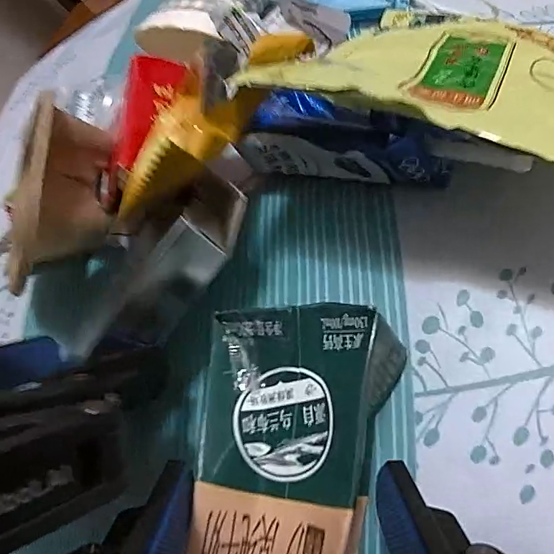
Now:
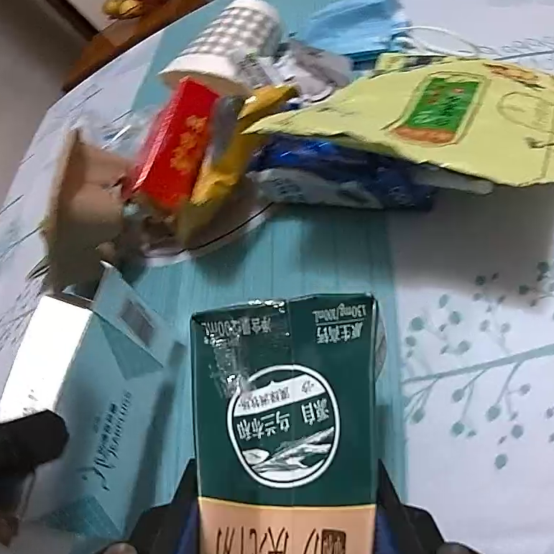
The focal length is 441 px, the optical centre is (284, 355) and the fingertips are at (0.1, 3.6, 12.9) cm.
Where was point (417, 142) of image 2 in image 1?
[440, 104]
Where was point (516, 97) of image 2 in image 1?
[548, 64]
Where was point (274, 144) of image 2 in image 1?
[261, 103]
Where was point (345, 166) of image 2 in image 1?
[346, 131]
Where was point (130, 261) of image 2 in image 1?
[103, 238]
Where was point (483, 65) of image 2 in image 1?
[504, 27]
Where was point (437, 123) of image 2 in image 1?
[462, 84]
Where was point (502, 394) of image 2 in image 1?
[532, 413]
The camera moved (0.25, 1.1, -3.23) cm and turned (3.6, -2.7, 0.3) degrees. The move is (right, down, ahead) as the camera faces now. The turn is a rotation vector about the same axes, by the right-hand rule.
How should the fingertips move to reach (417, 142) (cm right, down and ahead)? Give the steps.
In image 1: (440, 104)
Lens distortion: too large to triangulate
Depth ≈ 14.8 cm
Right of the camera ≈ 5.0 cm
Down from the camera ≈ -8.1 cm
Offset = (right, down, depth) − fingertips = (5.0, -8.1, 14.8) − (0.1, 3.6, 12.9) = (4.9, -11.7, 1.9) cm
Would closing now pinch that exact spot? no
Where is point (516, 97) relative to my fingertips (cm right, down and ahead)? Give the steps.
In image 1: (548, 64)
Lens distortion: too large to triangulate
Depth ≈ 15.5 cm
Right of the camera ≈ 10.6 cm
Down from the camera ≈ -11.8 cm
Offset = (right, down, depth) − fingertips = (10.6, -11.8, 15.5) − (0.1, 3.6, 12.9) = (10.5, -15.4, 2.6) cm
Would closing now pinch that exact spot? no
